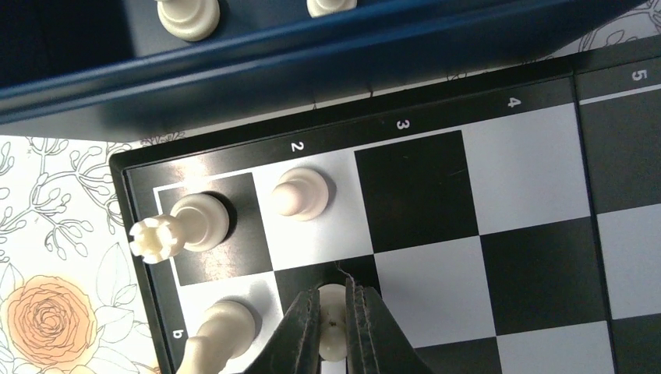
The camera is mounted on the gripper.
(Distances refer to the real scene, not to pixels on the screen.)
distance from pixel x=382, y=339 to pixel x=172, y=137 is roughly 3.9 in
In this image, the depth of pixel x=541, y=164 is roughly 3.7 in.
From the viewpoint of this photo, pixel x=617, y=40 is 4.1 in away.
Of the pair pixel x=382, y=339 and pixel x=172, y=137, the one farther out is pixel x=172, y=137.
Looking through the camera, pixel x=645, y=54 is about 3.6 in away.
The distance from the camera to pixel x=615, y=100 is 3.6 in.
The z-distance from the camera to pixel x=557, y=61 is 3.7 in.
